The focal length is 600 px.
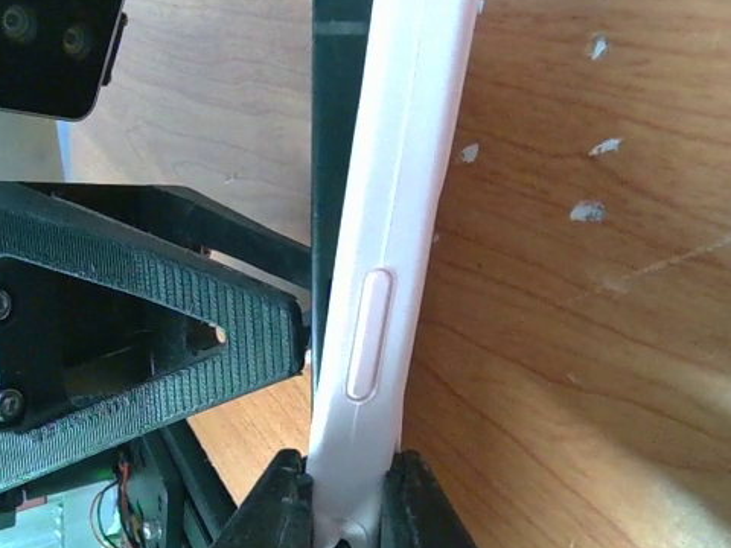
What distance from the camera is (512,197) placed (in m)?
0.117

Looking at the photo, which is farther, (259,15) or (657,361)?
(259,15)

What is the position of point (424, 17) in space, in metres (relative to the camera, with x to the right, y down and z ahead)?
(0.007, -0.031, 0.072)

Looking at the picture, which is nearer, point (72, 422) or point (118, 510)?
point (72, 422)

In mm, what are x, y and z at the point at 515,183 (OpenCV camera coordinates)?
(29, -18, 116)

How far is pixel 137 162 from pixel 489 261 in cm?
26.9

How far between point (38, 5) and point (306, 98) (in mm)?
73

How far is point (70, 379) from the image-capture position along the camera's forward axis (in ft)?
0.481

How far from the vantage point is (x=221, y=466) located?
10.40 inches

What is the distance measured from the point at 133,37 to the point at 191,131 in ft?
0.348

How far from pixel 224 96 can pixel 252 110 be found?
2.5 cm

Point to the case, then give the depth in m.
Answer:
(389, 212), 0.077 m

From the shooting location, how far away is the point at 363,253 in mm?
77

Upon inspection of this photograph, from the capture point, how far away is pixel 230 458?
0.835ft

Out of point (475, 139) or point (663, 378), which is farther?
point (475, 139)

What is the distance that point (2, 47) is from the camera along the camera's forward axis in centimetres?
13.3

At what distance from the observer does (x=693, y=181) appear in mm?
89

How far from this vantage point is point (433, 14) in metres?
0.072
